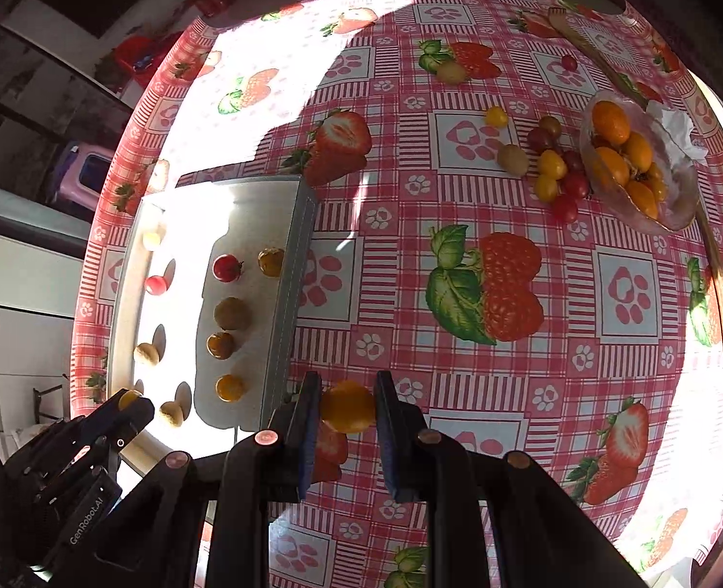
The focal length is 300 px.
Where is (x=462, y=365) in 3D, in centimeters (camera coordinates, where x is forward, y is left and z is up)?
(18.6, -6.8, -4.7)

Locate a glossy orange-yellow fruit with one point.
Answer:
[348,408]

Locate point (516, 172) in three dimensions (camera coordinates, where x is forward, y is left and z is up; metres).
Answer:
(0.187, -0.116, 0.090)

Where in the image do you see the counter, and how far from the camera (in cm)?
(499, 363), 18.0 cm

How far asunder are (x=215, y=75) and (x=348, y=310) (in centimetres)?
41.7

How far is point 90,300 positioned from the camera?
0.245 m

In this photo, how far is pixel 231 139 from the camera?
0.277 m

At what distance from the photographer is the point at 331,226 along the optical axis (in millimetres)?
226

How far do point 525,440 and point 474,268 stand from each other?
4.96 inches

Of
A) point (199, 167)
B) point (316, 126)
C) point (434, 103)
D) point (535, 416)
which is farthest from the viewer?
point (199, 167)

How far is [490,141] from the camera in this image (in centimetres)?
20.7

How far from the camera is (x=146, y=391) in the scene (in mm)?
243

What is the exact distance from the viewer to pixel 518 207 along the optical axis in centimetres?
19.4

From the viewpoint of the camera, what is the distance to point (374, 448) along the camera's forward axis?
18.9cm

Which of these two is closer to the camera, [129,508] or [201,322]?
[129,508]

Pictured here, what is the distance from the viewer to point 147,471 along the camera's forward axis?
20.4 cm

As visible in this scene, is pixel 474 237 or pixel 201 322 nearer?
pixel 474 237

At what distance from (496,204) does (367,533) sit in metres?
0.269

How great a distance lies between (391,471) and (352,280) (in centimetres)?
15.6
